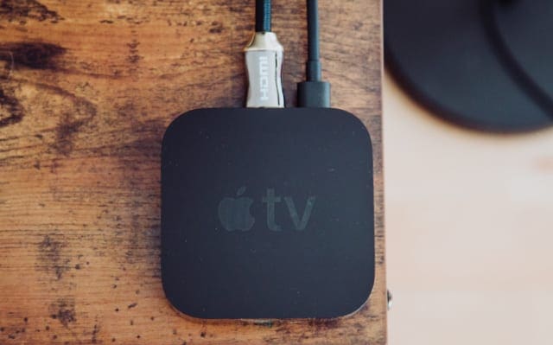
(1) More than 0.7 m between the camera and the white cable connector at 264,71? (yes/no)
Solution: No.
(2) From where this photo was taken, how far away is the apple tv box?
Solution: 0.448 m.
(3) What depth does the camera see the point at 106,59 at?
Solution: 0.473 m.
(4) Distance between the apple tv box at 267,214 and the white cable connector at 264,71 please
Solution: 0.068 m.
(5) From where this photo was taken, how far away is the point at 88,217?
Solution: 0.465 m.
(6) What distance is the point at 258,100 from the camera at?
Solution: 0.457 m.
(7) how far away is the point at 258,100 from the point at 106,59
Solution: 0.080 m.
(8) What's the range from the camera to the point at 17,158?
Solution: 0.468 m.
